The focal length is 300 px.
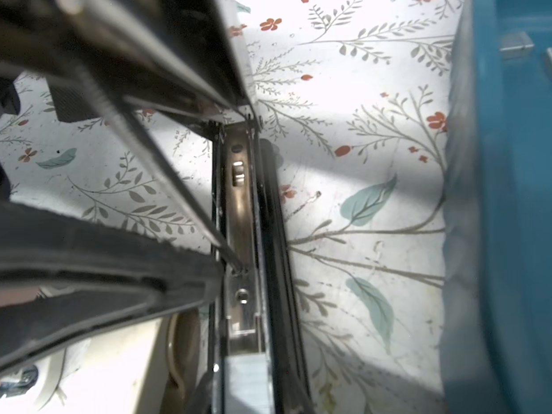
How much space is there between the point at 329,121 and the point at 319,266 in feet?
0.265

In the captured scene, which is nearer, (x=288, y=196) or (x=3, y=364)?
(x=3, y=364)

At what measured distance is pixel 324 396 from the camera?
0.103 m

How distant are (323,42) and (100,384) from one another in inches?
8.69

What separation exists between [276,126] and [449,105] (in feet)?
0.295

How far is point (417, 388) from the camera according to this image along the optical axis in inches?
4.03

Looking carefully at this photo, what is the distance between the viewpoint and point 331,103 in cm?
17.8

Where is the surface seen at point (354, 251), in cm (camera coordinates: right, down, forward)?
(3.2, 1.8, 13.0)

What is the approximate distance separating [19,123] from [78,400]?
0.657ft

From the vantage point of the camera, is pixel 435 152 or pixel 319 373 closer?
pixel 319 373

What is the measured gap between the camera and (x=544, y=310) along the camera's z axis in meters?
0.109

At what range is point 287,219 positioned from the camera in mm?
141

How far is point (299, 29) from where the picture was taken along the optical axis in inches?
8.72

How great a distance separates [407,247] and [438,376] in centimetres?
4.5

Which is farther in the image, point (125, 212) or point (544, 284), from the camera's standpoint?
point (125, 212)

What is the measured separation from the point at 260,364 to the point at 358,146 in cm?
11.5

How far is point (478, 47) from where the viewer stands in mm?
86

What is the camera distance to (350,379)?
105 millimetres

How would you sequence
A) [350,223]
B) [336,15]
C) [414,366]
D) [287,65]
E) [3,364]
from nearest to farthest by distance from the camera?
[3,364] < [414,366] < [350,223] < [287,65] < [336,15]

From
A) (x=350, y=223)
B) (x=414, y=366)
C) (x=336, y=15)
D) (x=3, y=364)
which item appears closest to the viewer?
(x=3, y=364)

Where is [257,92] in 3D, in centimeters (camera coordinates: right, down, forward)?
(-1.3, -6.8, 19.1)

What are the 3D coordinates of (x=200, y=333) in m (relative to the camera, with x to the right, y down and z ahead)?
(-0.031, 0.048, 0.116)

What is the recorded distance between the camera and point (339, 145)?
0.161 m
